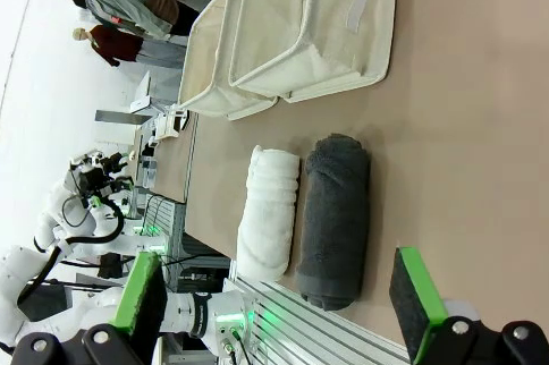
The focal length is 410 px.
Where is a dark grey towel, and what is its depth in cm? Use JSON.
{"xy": [328, 276], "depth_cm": 46.1}
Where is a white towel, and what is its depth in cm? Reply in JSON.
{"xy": [268, 218], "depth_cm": 62.5}
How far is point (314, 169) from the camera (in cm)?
49.8
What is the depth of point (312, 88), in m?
0.633
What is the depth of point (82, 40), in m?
4.789
